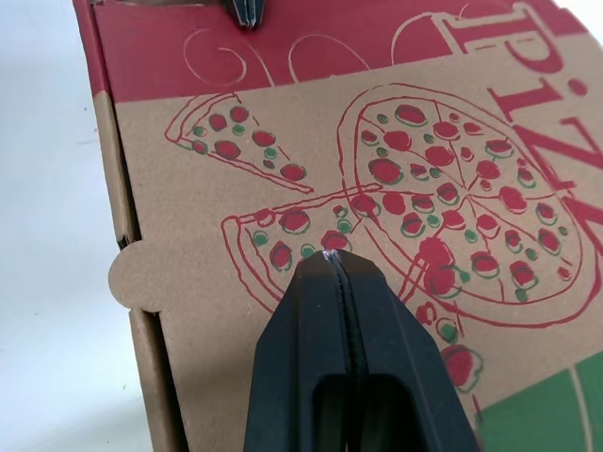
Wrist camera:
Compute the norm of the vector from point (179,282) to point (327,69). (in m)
I'd say 0.094 m.
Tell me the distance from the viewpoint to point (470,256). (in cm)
Estimated at 11.3 cm.
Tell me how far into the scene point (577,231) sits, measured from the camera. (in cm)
It's 12.6 cm away.
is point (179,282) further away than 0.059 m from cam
Yes
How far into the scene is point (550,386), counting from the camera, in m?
Somewhere near 0.101 m.
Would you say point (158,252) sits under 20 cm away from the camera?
Yes
